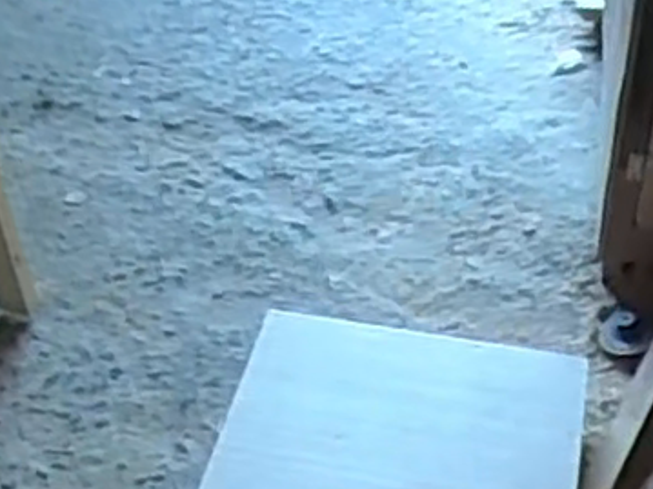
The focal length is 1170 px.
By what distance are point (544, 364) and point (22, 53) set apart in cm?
141.4

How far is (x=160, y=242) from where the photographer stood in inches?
80.93

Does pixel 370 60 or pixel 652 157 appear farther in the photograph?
pixel 370 60

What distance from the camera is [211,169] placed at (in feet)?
7.350

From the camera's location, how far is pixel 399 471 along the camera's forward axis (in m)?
1.578

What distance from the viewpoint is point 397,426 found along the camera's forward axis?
1.637 m

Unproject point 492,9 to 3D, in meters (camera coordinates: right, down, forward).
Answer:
(0.383, -0.545, 2.713)

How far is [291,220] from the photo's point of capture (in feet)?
6.924

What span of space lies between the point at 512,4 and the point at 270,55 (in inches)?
23.41

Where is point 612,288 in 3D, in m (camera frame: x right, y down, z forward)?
(0.472, 0.072, 1.958)

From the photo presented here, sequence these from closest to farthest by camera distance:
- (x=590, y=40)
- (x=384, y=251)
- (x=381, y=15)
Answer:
(x=384, y=251)
(x=590, y=40)
(x=381, y=15)

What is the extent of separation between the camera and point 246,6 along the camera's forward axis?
2.775 m

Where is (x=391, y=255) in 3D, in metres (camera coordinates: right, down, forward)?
(0.112, 0.018, 2.024)

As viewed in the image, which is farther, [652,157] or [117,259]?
[117,259]

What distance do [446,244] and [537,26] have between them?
79.1 cm

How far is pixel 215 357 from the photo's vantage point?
1842 millimetres

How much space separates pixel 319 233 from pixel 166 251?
27.2 cm

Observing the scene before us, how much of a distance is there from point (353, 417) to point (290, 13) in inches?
52.86

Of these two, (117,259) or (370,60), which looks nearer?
(117,259)

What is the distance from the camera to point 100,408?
1.786 meters

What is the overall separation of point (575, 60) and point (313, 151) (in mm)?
600

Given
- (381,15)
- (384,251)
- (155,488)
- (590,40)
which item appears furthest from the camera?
(381,15)

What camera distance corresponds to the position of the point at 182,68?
2.539 m
